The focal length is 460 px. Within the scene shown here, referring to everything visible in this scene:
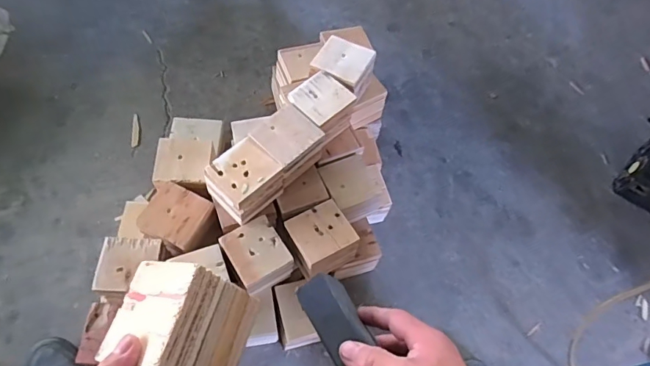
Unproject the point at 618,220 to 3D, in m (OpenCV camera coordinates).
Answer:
(0.604, 0.077, 0.962)

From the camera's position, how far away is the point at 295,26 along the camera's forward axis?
1.189 metres

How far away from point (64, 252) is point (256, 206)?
417 millimetres

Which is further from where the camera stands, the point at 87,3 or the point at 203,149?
the point at 87,3

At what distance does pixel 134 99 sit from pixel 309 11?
0.510 meters

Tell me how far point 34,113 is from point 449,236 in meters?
0.930

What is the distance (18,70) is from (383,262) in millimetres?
948

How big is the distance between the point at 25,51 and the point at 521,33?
4.091 feet

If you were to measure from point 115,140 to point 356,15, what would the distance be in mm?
688

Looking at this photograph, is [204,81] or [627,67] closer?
[204,81]

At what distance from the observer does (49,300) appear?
795mm

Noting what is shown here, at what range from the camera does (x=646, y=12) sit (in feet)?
4.068

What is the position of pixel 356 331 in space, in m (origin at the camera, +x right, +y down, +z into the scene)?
(0.029, 0.135, 0.416)

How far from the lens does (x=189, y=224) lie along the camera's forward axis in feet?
2.362

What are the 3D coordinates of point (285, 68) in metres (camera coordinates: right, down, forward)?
(-0.080, -0.229, 0.916)

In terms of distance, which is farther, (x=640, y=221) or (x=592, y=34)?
(x=592, y=34)

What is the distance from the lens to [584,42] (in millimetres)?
1201

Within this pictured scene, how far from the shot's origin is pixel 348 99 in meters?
0.770

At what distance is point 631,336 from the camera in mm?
860

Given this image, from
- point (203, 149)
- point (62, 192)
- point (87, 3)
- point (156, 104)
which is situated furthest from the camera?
point (87, 3)

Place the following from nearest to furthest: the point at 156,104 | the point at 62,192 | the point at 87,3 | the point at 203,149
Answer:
1. the point at 203,149
2. the point at 62,192
3. the point at 156,104
4. the point at 87,3

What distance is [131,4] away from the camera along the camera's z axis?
1.186 metres

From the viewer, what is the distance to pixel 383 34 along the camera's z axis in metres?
1.202
